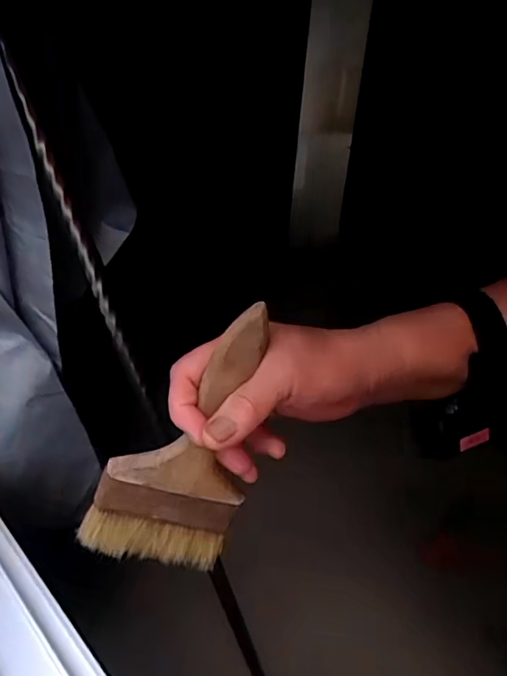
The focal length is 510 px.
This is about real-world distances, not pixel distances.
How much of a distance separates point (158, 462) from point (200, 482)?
31mm

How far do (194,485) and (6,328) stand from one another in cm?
20.0

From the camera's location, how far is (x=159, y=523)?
1.125 feet

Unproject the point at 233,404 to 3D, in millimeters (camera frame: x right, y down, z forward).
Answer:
(-11, 37, 287)

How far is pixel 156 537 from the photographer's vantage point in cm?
34.8

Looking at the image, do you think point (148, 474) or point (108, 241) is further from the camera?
point (108, 241)

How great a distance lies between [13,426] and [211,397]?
0.739ft

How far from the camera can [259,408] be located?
0.286m

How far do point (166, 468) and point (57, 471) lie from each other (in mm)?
241

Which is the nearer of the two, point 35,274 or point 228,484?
point 228,484

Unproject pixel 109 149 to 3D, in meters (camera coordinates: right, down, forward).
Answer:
(-0.151, -0.198, 0.535)

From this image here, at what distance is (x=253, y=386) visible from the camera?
28.7 cm

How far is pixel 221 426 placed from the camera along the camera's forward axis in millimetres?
281

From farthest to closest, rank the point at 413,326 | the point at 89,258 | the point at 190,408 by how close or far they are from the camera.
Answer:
the point at 89,258, the point at 413,326, the point at 190,408

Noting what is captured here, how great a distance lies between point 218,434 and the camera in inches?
10.75

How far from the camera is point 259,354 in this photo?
0.291 meters

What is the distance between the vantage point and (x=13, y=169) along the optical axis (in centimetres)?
35.8

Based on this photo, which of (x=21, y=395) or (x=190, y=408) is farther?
(x=21, y=395)

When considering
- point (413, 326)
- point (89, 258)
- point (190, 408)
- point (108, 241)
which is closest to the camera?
point (190, 408)

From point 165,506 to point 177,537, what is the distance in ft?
0.101

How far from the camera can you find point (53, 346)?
1.441 ft

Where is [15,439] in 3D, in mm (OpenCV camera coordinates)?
(-206, 87, 442)

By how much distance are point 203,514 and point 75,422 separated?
0.648 ft
